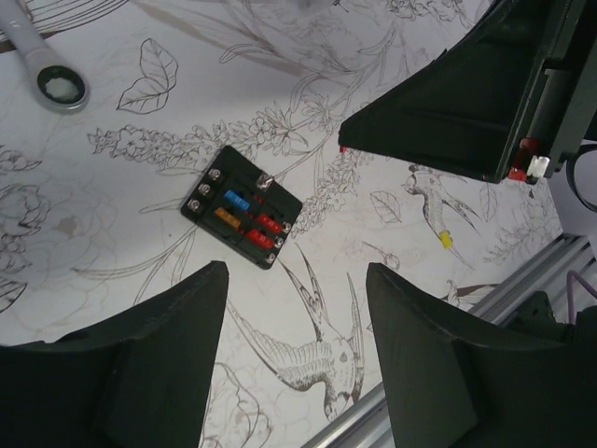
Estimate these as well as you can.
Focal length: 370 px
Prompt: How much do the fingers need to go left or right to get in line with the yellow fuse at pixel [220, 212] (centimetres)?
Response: 4.9 to the left

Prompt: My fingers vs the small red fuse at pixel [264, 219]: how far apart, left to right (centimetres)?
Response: 2.0 to the left

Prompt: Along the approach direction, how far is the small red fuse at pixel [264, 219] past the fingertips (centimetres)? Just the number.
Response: 9.8

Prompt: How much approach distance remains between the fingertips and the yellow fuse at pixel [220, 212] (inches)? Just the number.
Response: 3.6

